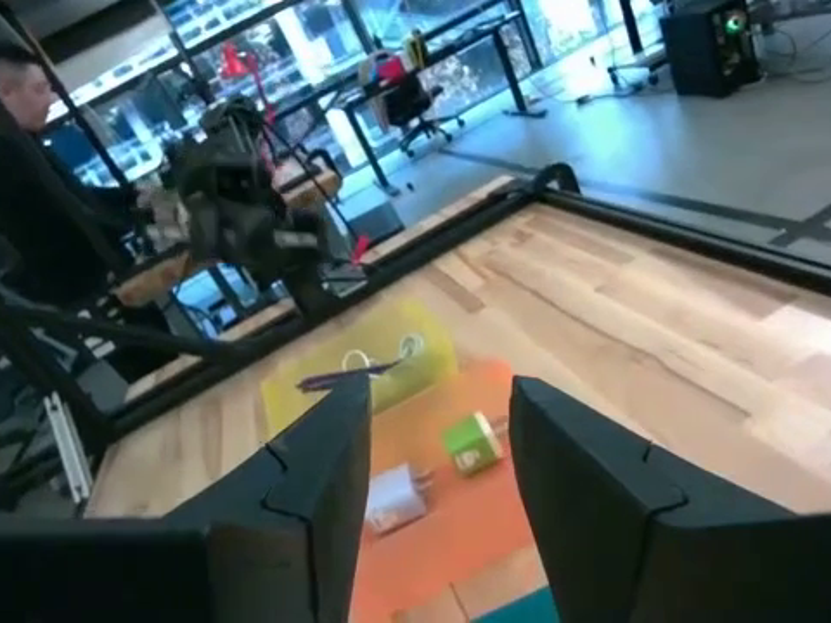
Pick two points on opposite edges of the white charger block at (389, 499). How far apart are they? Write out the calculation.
Physical span ~ 4.0 cm
Edges: (380, 475), (400, 525)
Apparent span = sqrt((400 - 380)**2 + (525 - 475)**2) = 54 px
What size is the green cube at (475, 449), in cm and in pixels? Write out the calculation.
Physical span ~ 4.0 cm
Edges: (460, 422), (485, 468)
Apparent span = sqrt((485 - 460)**2 + (468 - 422)**2) = 52 px
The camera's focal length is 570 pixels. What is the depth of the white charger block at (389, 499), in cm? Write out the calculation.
Distance = focal length * physical span / apparent span = 570 * 4.0 / 54 = 42.2 cm
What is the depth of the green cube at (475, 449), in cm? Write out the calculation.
Distance = focal length * physical span / apparent span = 570 * 4.0 / 52 = 43.8 cm
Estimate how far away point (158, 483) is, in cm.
66.0
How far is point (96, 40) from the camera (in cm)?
344.3
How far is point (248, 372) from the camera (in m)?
0.812
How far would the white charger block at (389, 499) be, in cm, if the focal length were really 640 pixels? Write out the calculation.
Distance = focal length * physical span / apparent span = 640 * 4.0 / 54 = 47.4 cm
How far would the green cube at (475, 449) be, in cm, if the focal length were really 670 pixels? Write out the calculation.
Distance = focal length * physical span / apparent span = 670 * 4.0 / 52 = 51.5 cm
